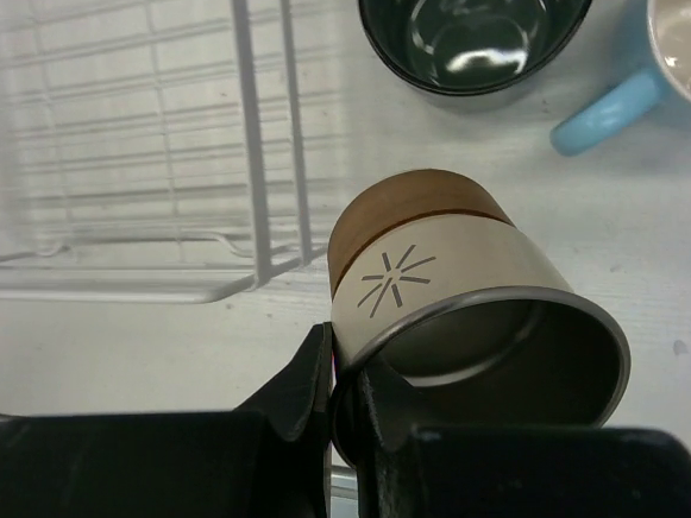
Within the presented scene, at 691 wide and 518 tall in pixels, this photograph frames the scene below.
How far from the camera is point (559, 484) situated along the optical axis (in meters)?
0.031

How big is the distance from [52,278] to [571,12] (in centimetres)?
39.8

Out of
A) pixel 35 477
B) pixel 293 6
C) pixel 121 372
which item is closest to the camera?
pixel 35 477

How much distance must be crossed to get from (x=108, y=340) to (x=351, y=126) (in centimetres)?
25.7

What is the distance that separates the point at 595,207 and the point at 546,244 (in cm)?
3.2

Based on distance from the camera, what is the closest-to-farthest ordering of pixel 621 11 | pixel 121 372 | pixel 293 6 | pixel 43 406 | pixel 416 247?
pixel 416 247 → pixel 621 11 → pixel 293 6 → pixel 121 372 → pixel 43 406

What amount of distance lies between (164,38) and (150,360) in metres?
0.235

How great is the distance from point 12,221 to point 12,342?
0.356 ft

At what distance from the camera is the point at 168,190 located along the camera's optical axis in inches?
13.12

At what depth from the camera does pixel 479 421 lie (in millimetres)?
152

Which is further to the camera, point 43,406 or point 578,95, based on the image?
point 43,406

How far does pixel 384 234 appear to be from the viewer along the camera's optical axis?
137 mm

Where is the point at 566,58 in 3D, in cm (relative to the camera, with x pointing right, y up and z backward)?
(11.8, 10.7, -24.9)

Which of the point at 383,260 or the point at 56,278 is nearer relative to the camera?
the point at 383,260

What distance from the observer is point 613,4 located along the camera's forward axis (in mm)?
240

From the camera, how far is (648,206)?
0.820 feet

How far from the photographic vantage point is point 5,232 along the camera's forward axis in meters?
0.384

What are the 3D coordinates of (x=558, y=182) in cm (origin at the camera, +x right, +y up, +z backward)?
(11.9, 4.3, -26.1)

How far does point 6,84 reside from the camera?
0.358m

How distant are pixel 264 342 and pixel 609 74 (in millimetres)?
265

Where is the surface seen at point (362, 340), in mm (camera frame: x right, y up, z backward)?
(4, -19, -111)

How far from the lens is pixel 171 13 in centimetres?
31.0

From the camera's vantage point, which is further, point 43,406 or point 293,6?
point 43,406
